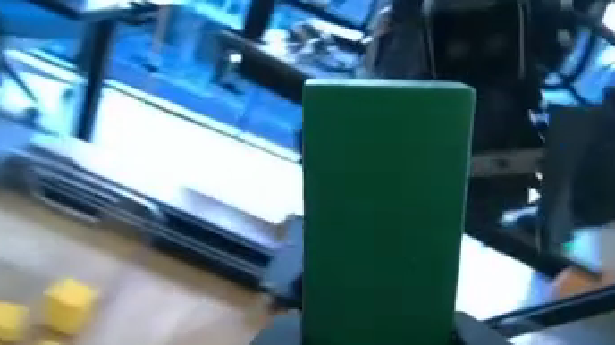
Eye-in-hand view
**Of the yellow cube @ (72, 297) and the green block, which sits deeper in the scene? Reply in plain English.**
The farther one is the yellow cube.

**Check whether the yellow cube @ (72, 297) measures more than 20 millimeters from side to side. Return a boolean.**
true

